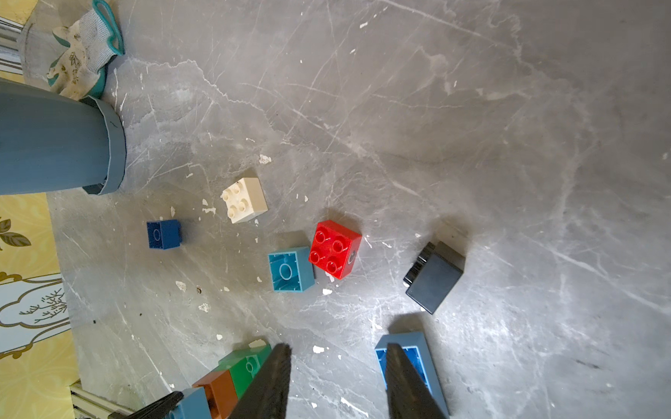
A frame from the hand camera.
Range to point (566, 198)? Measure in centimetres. 14.8 cm.
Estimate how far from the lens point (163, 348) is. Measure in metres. 0.360 m.
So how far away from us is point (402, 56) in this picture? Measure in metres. 0.184 m.
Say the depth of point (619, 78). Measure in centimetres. 13.5 cm.
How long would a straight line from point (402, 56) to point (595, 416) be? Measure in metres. 0.239 m.
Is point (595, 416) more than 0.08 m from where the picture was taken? Yep.
